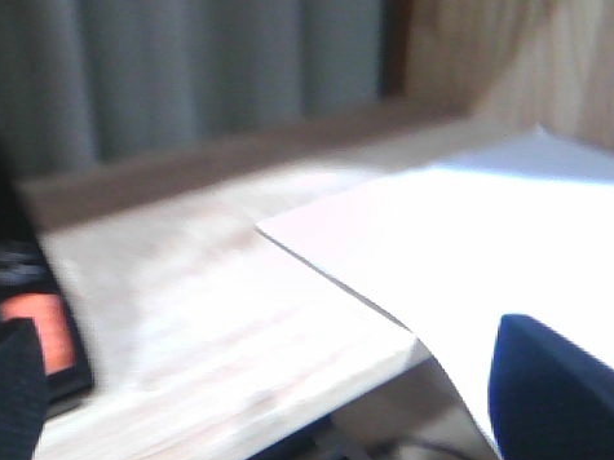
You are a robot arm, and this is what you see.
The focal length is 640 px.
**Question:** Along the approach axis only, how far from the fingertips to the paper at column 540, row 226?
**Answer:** Around 252 millimetres.

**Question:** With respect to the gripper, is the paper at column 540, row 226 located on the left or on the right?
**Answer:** Right.

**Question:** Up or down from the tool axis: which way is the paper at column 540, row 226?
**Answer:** Down.

